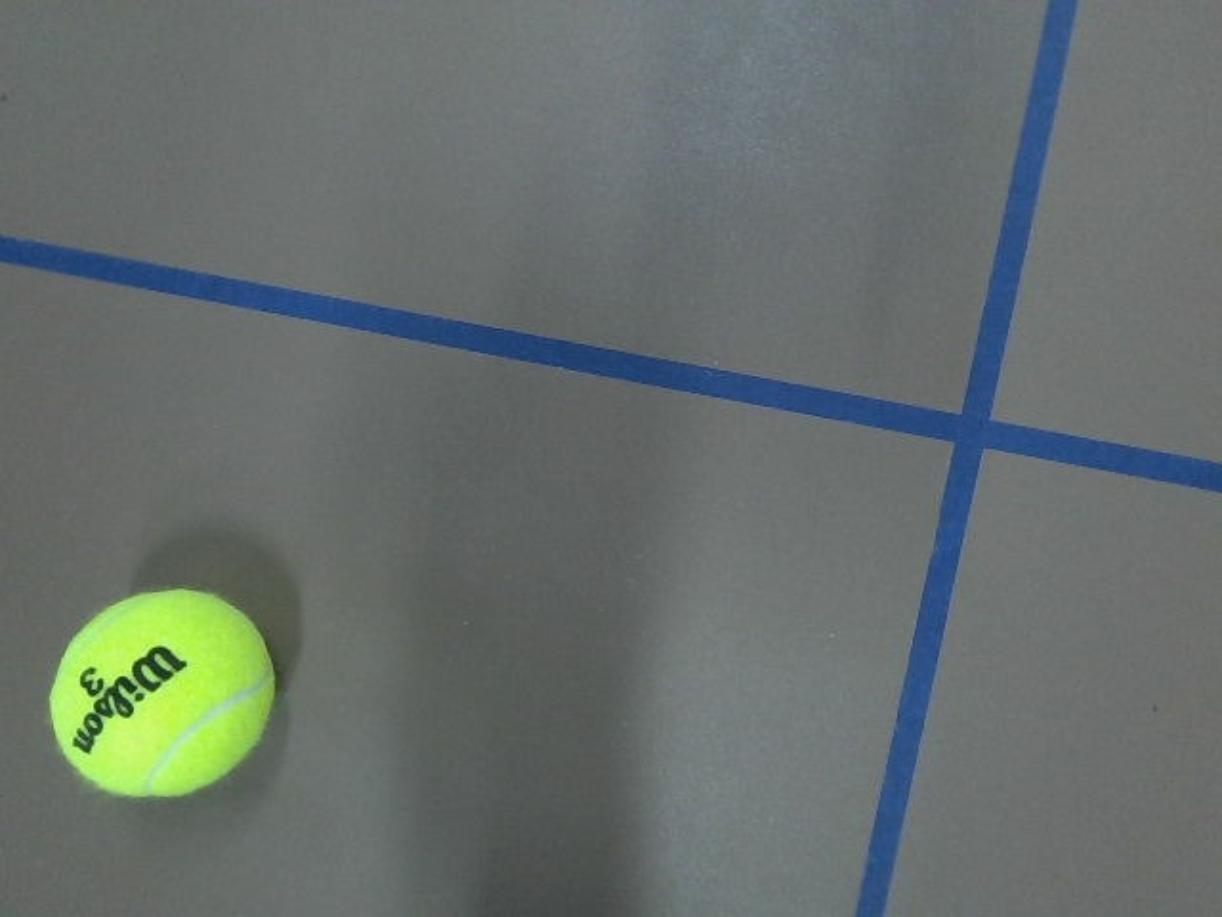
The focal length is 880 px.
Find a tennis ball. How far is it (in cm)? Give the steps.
Location: (163, 688)
Opposite edges: (162, 593), (162, 795)
Size in the image = 795 − 593 = 202 px
Physical size ≈ 6.5 cm
Depth = focal length × physical size / size in the image = 880 × 6.5 / 202 = 28.3 cm
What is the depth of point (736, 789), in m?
0.324
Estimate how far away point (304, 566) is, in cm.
33.5
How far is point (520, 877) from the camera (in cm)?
33.1
